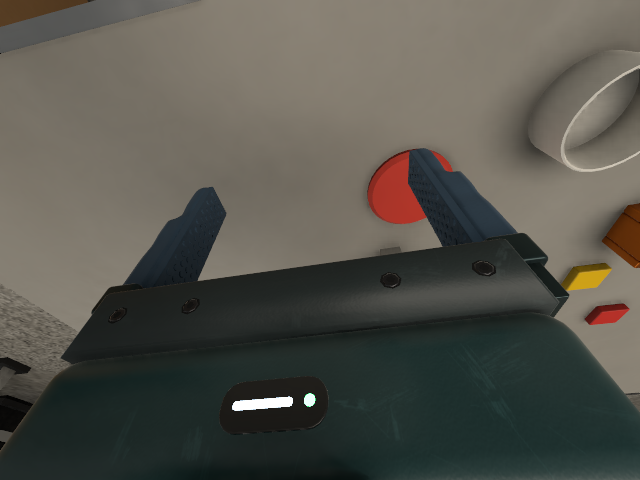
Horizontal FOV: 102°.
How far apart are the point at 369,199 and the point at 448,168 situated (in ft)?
0.252

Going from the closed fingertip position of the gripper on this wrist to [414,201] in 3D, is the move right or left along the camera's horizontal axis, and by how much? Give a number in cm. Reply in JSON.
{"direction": "right", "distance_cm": 10.1}

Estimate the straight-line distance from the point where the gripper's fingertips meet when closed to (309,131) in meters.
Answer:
0.095

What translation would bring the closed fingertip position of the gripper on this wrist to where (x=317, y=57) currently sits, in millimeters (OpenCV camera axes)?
(4, -100, 38)

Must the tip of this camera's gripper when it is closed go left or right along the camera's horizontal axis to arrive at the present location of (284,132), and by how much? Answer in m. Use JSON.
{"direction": "left", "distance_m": 0.025}

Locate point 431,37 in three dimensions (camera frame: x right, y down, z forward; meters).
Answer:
(0.078, -0.142, 0.181)

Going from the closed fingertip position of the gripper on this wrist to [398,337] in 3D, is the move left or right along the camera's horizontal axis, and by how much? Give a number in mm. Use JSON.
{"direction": "right", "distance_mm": 21}

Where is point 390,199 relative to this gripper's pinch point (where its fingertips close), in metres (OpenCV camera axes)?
(0.077, -0.009, 0.111)

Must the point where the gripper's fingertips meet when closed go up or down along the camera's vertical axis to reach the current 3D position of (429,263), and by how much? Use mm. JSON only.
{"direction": "down", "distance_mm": 38}

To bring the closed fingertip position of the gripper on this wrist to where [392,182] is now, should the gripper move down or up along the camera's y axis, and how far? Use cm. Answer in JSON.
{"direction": "up", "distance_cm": 2.3}

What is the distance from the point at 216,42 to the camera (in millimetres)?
181

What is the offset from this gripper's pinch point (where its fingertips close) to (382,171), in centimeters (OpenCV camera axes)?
(6.4, -3.2, 9.2)

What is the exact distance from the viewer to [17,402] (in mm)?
2973

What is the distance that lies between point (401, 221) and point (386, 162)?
0.071m

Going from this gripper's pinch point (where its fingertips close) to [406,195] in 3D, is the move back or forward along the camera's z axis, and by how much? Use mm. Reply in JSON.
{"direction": "forward", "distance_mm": 108}

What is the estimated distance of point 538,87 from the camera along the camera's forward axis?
0.202 meters

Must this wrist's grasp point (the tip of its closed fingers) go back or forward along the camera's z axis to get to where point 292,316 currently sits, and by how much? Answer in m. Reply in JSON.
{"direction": "back", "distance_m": 0.091}

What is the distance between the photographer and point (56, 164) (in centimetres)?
23.8

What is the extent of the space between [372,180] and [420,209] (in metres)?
0.063

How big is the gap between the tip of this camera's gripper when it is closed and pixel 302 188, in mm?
112
